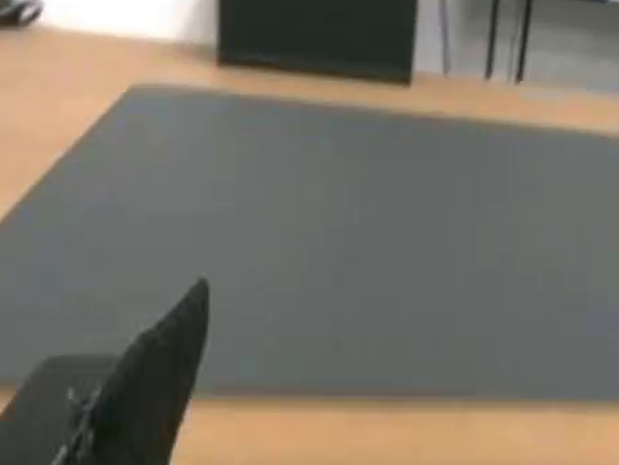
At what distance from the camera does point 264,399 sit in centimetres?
22.4

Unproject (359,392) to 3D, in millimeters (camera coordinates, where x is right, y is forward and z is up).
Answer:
(18, 227, -41)

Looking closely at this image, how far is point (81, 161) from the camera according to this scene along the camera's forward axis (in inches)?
15.99

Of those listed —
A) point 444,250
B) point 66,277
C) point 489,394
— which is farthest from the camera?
point 444,250

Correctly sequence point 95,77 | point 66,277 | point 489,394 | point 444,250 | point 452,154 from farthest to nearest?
1. point 95,77
2. point 452,154
3. point 444,250
4. point 66,277
5. point 489,394

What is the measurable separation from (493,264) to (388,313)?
7.9cm

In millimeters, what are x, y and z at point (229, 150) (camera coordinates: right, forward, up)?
(-50, 452, 39)

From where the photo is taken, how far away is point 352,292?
288 millimetres

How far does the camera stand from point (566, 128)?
61.9cm

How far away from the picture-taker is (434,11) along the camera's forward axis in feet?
9.931

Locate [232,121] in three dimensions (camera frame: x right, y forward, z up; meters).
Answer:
(-0.054, 0.515, 0.060)

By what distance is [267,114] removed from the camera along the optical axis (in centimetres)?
54.2

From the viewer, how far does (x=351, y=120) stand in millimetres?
561

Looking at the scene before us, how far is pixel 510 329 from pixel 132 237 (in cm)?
17.3

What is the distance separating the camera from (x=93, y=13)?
2.720 ft

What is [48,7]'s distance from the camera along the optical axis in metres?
0.825

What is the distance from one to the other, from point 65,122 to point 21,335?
0.847ft

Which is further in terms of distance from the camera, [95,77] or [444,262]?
[95,77]

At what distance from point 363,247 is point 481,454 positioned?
0.450 ft

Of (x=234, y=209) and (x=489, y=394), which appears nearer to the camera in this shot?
(x=489, y=394)

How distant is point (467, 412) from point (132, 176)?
0.772ft

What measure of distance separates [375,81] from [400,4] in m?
0.064

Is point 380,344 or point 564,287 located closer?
point 380,344
